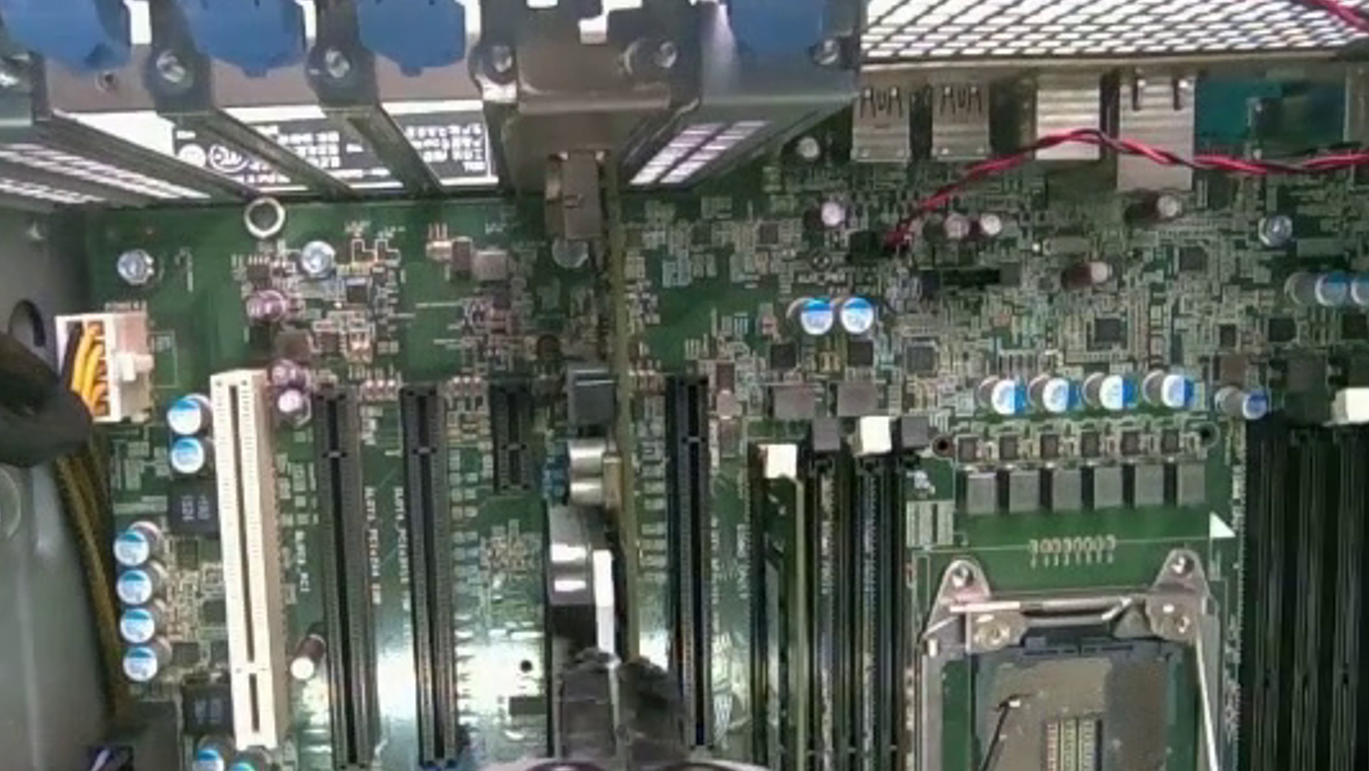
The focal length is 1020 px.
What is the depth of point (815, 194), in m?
0.237
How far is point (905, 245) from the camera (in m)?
0.233
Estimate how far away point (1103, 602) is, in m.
0.244
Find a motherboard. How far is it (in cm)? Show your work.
Position in the image: (895, 463)
Endpoints: (109, 440), (1246, 492)
Span in pixels = √((1246 - 109)² + (492 - 440)²) = 1138 px
Actual span ≈ 27.5 cm
Distance from the camera = focal length × actual span / span in pixels = 1020 × 27.5 / 1138 = 24.6 cm
